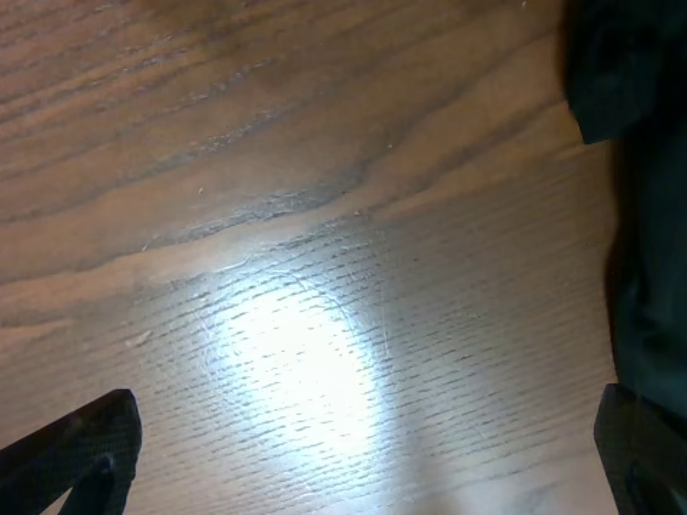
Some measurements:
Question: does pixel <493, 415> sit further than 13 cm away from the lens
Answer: yep

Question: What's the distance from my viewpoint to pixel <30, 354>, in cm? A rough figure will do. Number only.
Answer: 21

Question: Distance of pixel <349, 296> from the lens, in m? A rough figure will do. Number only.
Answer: 0.21

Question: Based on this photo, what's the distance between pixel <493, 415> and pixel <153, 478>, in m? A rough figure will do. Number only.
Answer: 0.17

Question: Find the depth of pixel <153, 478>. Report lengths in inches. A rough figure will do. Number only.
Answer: 9

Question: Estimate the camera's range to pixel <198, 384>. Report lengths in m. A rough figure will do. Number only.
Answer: 0.22

